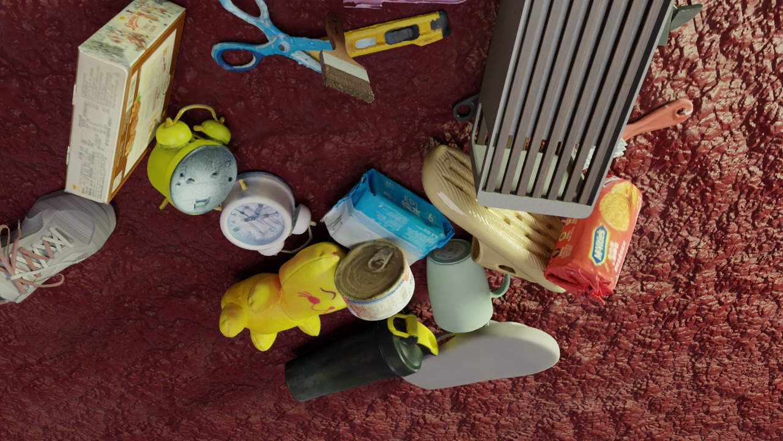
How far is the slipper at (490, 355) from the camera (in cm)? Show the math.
Edges: (403, 377), (559, 353)
Physical size parallel to the image plane: about 24.0 cm
Size in pixels = sqrt((559 - 403)^2 + (377 - 353)^2) = 158 px
Focal length: about 560 px
Depth = focal length * physical size / size in pixels = 560 * 24.0 / 158 = 85.1 cm
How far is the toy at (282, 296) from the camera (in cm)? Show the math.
Edges: (218, 320), (345, 255)
Physical size parallel to the image plane: about 18.4 cm
Size in pixels = sqrt((345 - 218)^2 + (320 - 255)^2) = 143 px
Depth = focal length * physical size / size in pixels = 560 * 18.4 / 143 = 72.1 cm
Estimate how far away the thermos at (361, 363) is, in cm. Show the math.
Edges: (288, 388), (433, 334)
Physical size parallel to the image plane: about 22.8 cm
Size in pixels = sqrt((433 - 288)^2 + (388 - 334)^2) = 155 px
Depth = focal length * physical size / size in pixels = 560 * 22.8 / 155 = 82.4 cm
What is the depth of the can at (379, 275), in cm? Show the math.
Edges: (374, 240), (374, 320)
Physical size parallel to the image plane: about 9.3 cm
Size in pixels = 320 - 240 = 80 px
Depth = focal length * physical size / size in pixels = 560 * 9.3 / 80 = 65.1 cm
